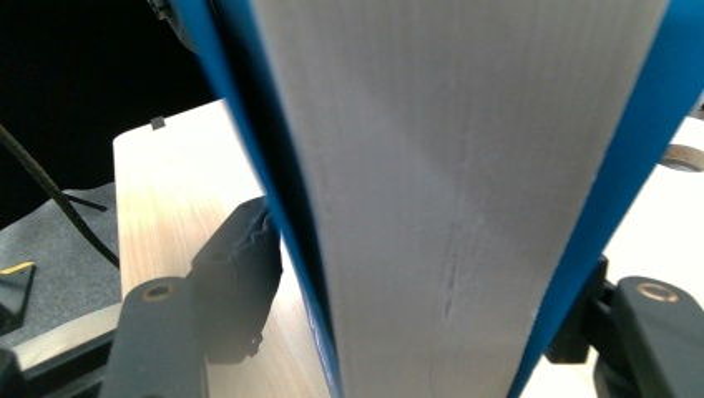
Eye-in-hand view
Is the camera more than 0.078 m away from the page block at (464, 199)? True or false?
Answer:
False.
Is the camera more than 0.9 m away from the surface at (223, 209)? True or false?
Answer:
False.
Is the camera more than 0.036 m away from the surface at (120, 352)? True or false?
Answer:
True.
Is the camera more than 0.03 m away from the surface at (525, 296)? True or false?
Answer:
True.
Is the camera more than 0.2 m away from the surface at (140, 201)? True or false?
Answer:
True.
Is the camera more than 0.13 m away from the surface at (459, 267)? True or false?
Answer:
False.
